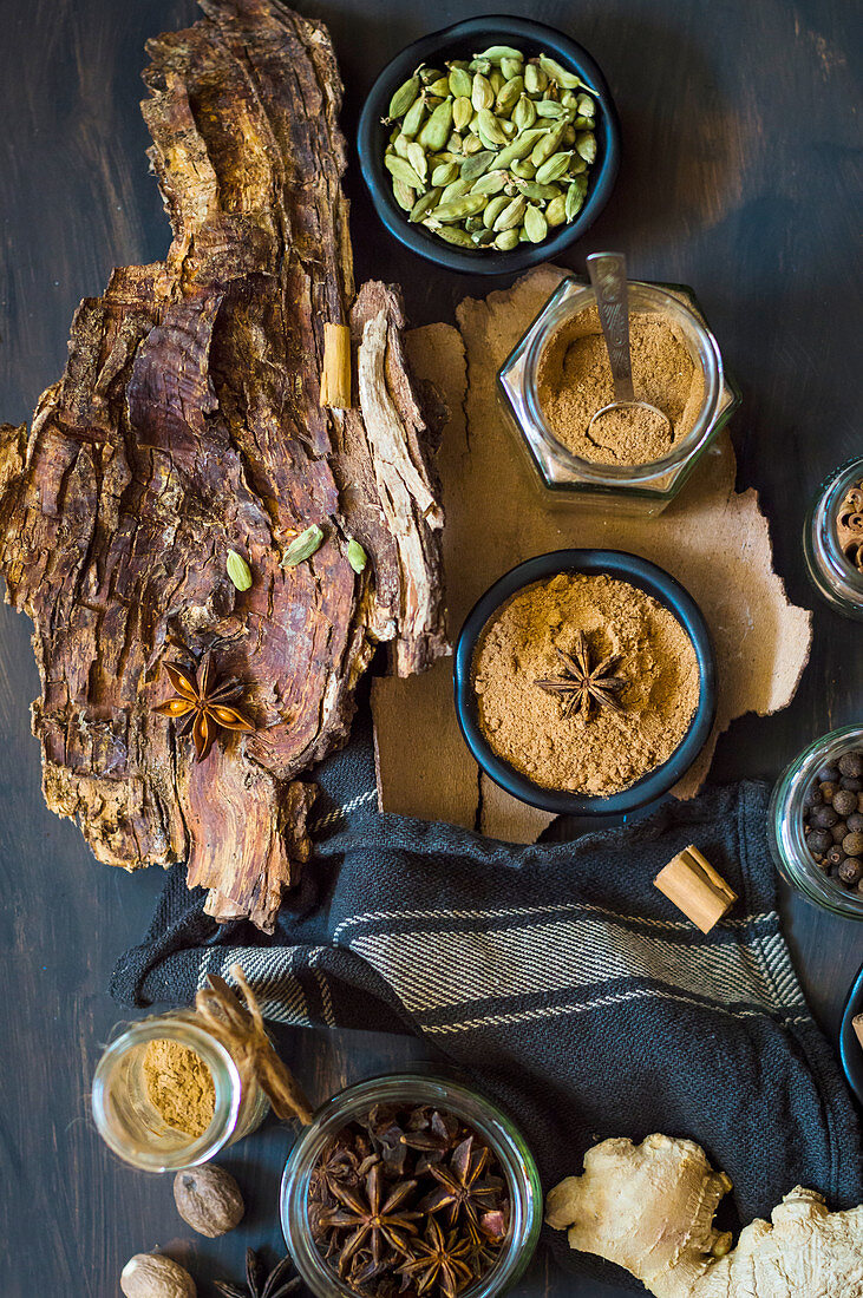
* **viewer distance to the glass jar with brown sugar at x=584, y=387 (cm):** 45.6
* **the brown parchment paper camera depth (cm):** 48.3
* **depth at the metal spoon in jar (cm):** 42.1
* **range to the plaid tea towel (cm):** 46.8
* **the black bowl of ground spice at x=584, y=682 z distance from camera (cm):** 45.3
* **camera depth of the black bowl of green cardamom pod at x=489, y=144 (cm):** 46.3
